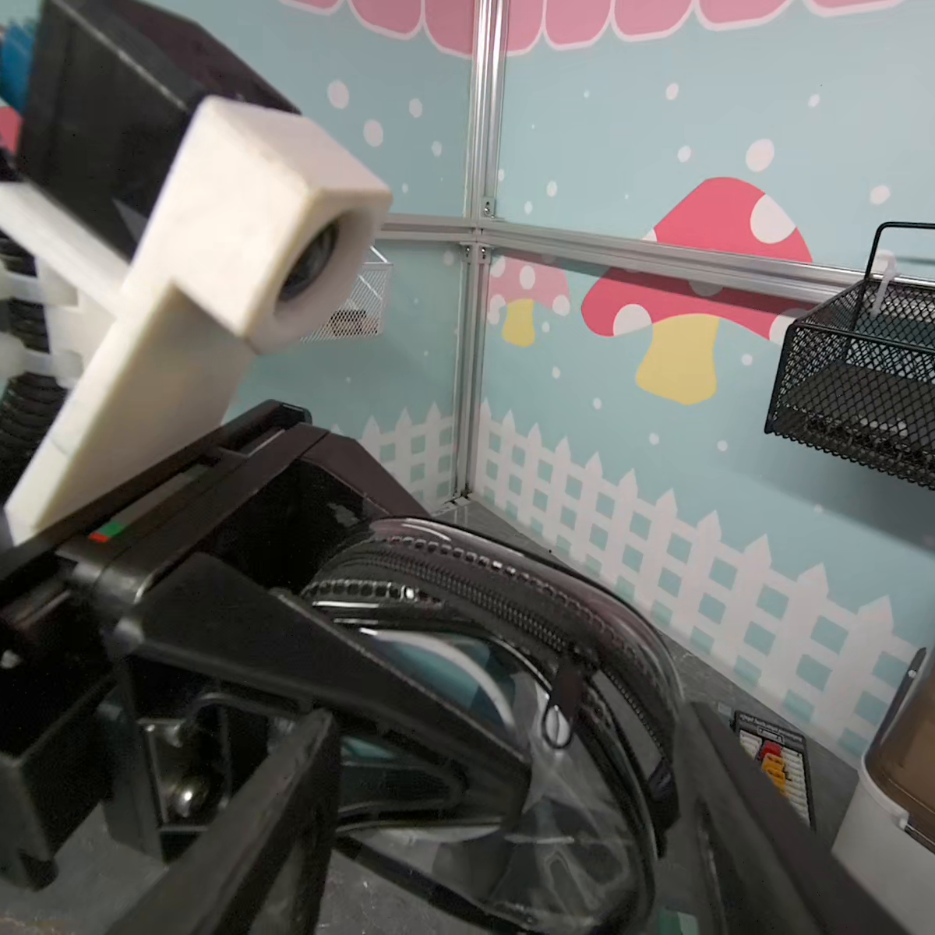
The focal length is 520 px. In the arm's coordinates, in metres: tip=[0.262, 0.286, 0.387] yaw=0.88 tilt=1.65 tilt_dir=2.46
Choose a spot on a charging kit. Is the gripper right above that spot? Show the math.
Charging kit: pixel (396, 777)
Where the gripper would land: (499, 778)
Offset right in the picture ≈ -0.020 m
Offset up in the picture ≈ 0.005 m
Picture right, in the arm's axes = (cos(yaw), sin(yaw)) = (cos(0.88), sin(0.88)) = (0.637, 0.771)
Picture up, in the arm's axes = (-sin(yaw), cos(yaw)) = (-0.771, 0.637)
Move = offset right · picture right + offset up · picture up = -0.020 · (0.637, 0.771) + 0.005 · (-0.771, 0.637) = (-0.017, -0.012) m
Goal = tip + move = (0.262, 0.286) + (-0.017, -0.012) = (0.245, 0.274) m
Length of the move = √((-0.017)² + (-0.012)²) = 0.021 m
Lined up (within 0.02 m)? 0.021 ≥ 0.02, so no
